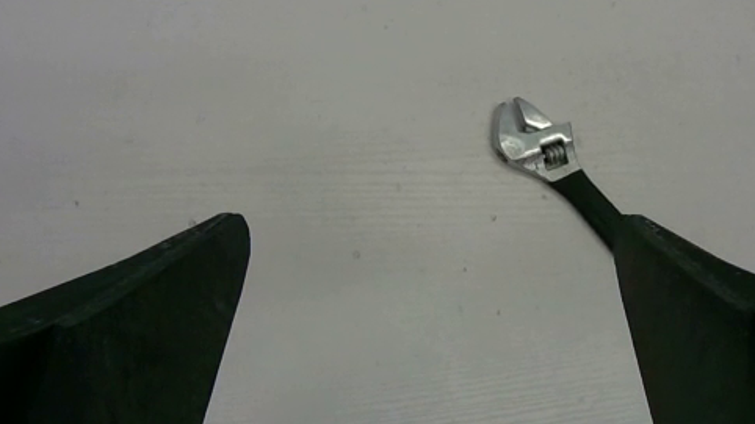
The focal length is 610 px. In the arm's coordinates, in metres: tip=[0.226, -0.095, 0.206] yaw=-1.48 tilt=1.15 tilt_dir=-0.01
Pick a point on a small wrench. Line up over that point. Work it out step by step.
Small wrench: at (534, 144)
Going straight down, the gripper lands at: (367, 280)
Gap right in the picture ≈ 0.100 m
Gap up in the picture ≈ 0.082 m
Picture right, in the arm's axes = (cos(yaw), sin(yaw)) = (cos(-1.48), sin(-1.48)) = (0.091, -0.996)
Picture up, in the arm's axes = (-sin(yaw), cos(yaw)) = (0.996, 0.091)
Move = gap right × picture right + gap up × picture up = 0.100 × (0.091, -0.996) + 0.082 × (0.996, 0.091) = (0.091, -0.092) m
Target = tip + move = (0.226, -0.095) + (0.091, -0.092) = (0.317, -0.187) m
Length of the move = √(0.091² + (-0.092)²) = 0.129 m
Lined up already (within 0.02 m)? 0.129 ≥ 0.02, so no
